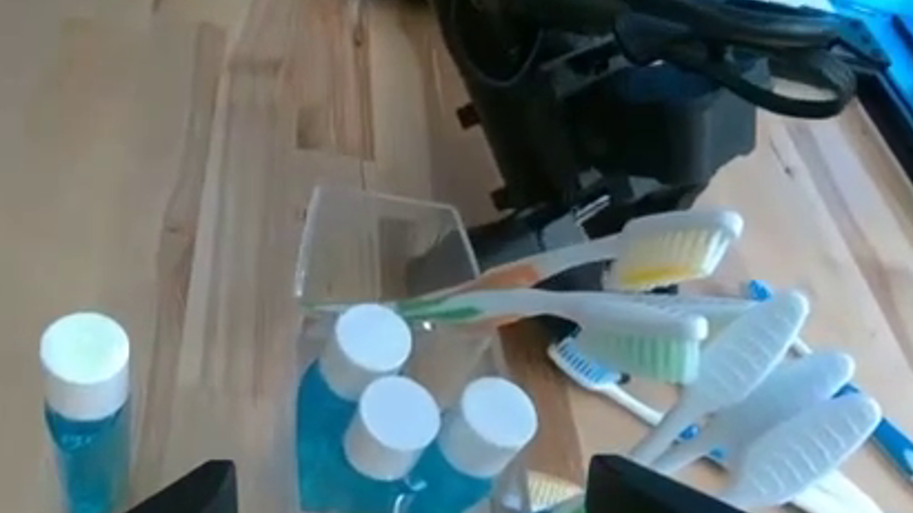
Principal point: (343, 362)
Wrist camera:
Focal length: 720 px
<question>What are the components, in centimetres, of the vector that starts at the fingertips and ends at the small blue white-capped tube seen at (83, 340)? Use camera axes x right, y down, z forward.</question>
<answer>[-8.1, -2.3, 7.6]</answer>
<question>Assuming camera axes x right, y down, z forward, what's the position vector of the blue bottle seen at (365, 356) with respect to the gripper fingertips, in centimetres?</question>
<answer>[-0.8, -1.9, 8.8]</answer>
